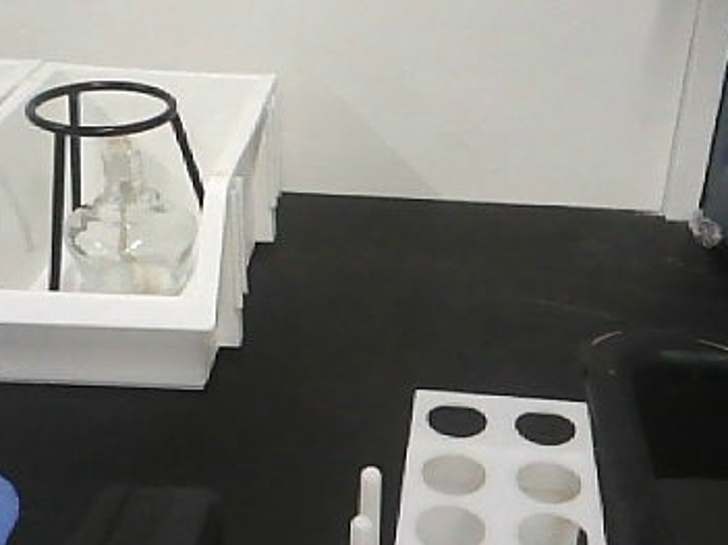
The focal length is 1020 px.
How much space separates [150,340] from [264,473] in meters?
0.10

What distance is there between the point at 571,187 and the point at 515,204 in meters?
0.04

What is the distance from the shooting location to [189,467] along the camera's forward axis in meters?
0.51

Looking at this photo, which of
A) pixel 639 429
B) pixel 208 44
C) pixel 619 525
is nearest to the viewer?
pixel 619 525

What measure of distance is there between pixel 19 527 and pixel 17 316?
0.353 ft

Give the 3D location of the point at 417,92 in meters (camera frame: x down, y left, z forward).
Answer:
(-0.133, -0.040, 0.760)

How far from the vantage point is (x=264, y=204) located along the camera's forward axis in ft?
2.31

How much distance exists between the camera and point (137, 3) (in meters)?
0.75

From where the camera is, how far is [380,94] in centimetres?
76.3

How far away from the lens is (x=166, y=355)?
55.5 cm

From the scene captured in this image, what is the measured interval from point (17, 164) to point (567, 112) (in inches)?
15.01

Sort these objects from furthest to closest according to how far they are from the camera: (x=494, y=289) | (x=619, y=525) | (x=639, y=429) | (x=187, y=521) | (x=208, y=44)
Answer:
1. (x=208, y=44)
2. (x=494, y=289)
3. (x=639, y=429)
4. (x=619, y=525)
5. (x=187, y=521)

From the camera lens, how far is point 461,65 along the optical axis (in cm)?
74.6

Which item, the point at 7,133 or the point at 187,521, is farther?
the point at 7,133

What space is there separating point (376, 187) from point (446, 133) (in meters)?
0.07

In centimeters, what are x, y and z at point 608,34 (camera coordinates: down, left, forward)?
(-17.0, -17.4, 72.6)

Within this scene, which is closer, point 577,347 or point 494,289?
point 577,347

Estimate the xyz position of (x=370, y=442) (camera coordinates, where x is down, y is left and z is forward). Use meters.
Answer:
(0.088, -0.003, 0.531)

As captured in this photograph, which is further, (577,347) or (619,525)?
(577,347)

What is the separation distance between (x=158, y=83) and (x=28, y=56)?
0.13 metres

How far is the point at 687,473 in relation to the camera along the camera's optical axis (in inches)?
24.01

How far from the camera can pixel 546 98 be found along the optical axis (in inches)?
29.63

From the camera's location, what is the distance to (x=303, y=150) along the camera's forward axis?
789 millimetres
